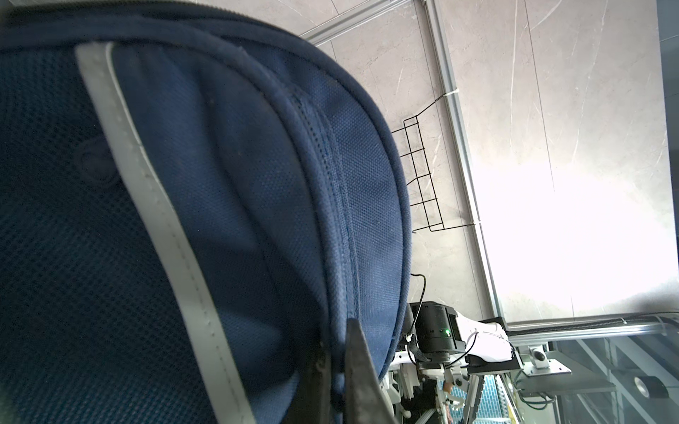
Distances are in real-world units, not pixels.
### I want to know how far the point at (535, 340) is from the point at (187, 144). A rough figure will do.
Roughly 1.05 metres.

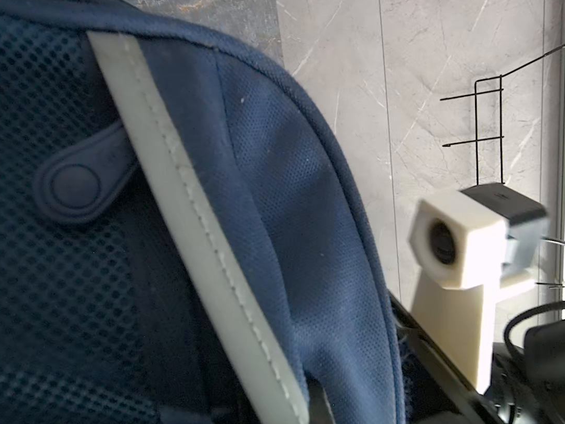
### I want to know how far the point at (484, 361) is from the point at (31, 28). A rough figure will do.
Roughly 0.18 metres.

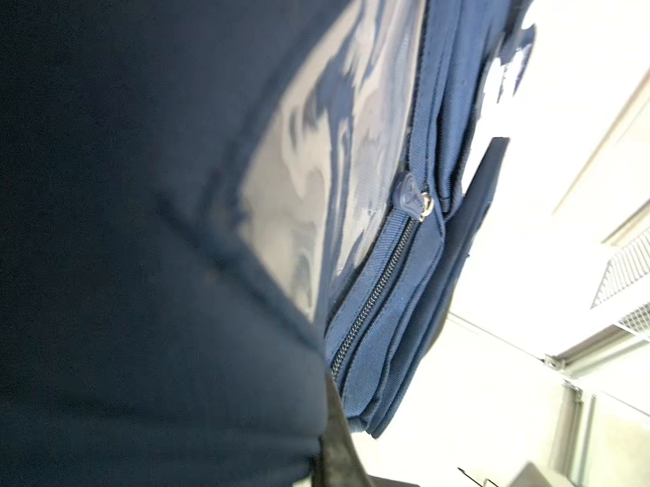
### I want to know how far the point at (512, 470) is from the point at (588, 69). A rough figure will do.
Roughly 0.79 metres.

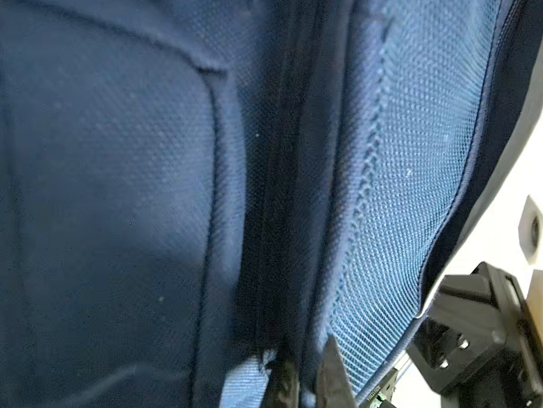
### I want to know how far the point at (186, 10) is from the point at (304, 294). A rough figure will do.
Roughly 0.06 metres.

